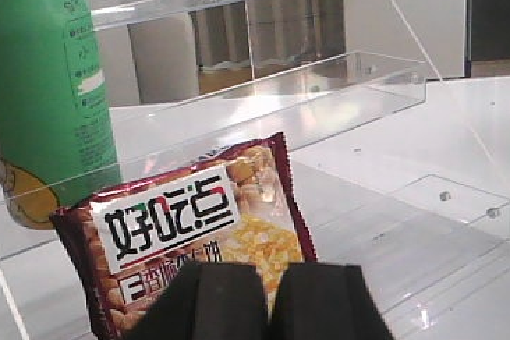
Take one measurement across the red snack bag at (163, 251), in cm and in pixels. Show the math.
True size ≈ 13.1 cm
Edge pixels: (81, 279), (295, 207)
Apparent size = sqrt((295 - 81)^2 + (279 - 207)^2) = 226 px
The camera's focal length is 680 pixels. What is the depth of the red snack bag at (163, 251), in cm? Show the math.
Distance from the camera = focal length * true size / apparent size = 680 * 13.1 / 226 = 39.4 cm
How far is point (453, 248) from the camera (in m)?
0.516
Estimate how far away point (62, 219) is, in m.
0.342
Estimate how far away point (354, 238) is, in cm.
54.3
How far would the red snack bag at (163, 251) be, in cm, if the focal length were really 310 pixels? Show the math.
Distance from the camera = focal length * true size / apparent size = 310 * 13.1 / 226 = 18.0 cm
